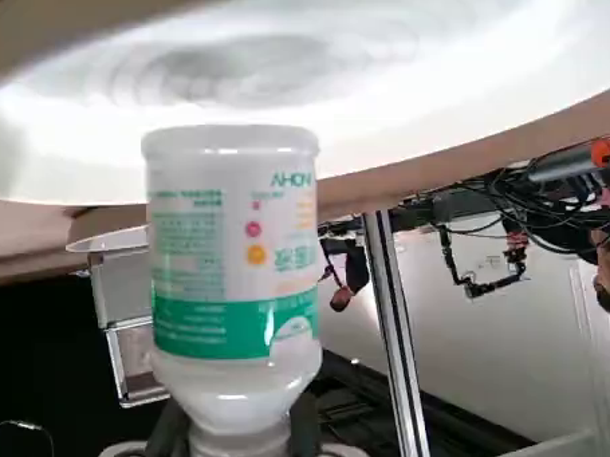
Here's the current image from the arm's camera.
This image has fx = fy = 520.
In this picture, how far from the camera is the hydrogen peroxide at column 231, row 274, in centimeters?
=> roughly 11.9 centimeters
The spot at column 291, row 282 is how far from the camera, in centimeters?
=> roughly 12.5 centimeters
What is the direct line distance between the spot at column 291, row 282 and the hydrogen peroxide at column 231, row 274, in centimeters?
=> roughly 1.5 centimeters
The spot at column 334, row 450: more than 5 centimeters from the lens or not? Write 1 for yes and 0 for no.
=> 1
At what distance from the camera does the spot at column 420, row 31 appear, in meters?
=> roughly 0.139 meters
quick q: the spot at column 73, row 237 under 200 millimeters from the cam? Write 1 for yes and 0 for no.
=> 0
